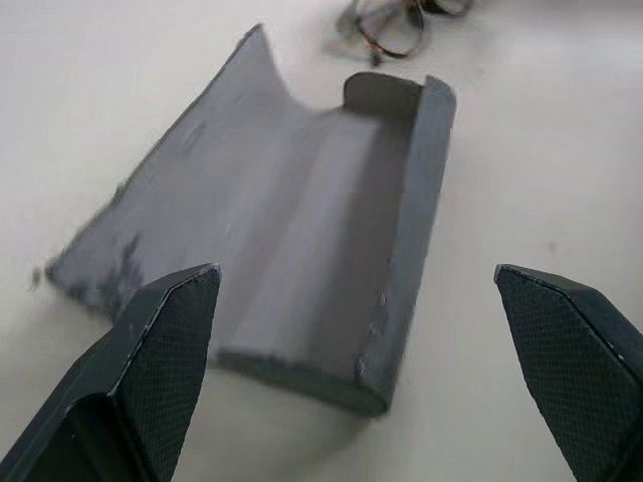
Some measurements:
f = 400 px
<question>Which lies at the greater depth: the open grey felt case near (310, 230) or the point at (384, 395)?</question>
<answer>The open grey felt case near (310, 230).</answer>
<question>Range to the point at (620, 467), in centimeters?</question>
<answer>6.1cm.</answer>
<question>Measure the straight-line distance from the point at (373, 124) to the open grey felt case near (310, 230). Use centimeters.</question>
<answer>7.4cm.</answer>
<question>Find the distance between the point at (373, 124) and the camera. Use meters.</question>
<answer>0.210m.</answer>
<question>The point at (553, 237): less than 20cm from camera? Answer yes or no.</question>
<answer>Yes.</answer>
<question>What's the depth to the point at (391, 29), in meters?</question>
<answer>0.264m.</answer>
